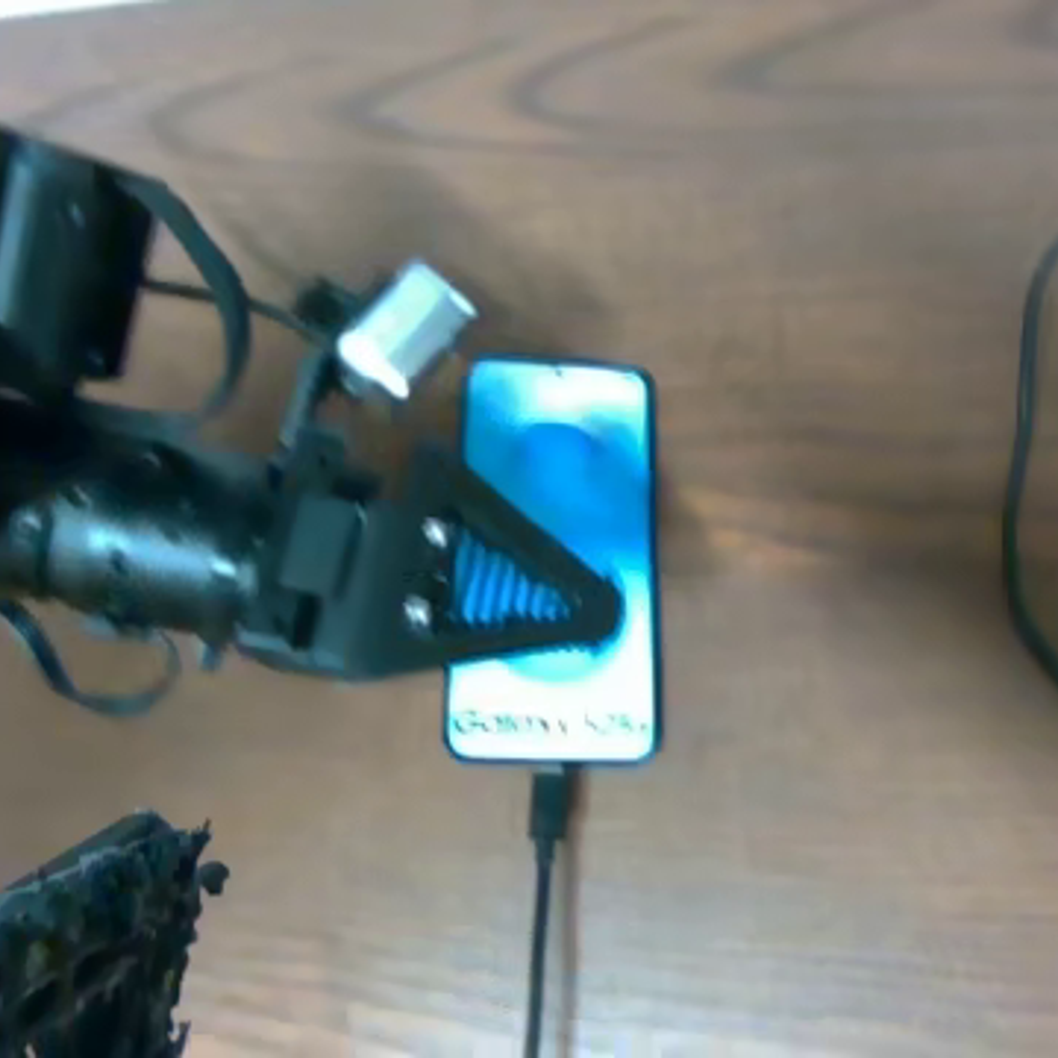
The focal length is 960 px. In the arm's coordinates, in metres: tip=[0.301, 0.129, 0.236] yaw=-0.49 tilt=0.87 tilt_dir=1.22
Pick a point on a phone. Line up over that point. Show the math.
Phone: at (565, 427)
Spot straight below the gripper: (745, 935)
Gap right in the picture ≈ -0.064 m
Gap up in the picture ≈ 0.189 m
Picture right, in the arm's axes = (cos(yaw), sin(yaw)) = (cos(-0.49), sin(-0.49)) = (0.882, -0.471)
Picture up, in the arm's axes = (-sin(yaw), cos(yaw)) = (0.471, 0.882)
Move = gap right · picture right + gap up · picture up = -0.064 · (0.882, -0.471) + 0.189 · (0.471, 0.882) = (0.033, 0.197) m
Target = tip + move = (0.301, 0.129) + (0.033, 0.197) = (0.334, 0.326) m
Distance to move = √(0.033² + 0.197²) = 0.200 m
Lined up before moving (within 0.02 m)? 0.200 ≥ 0.02, so no
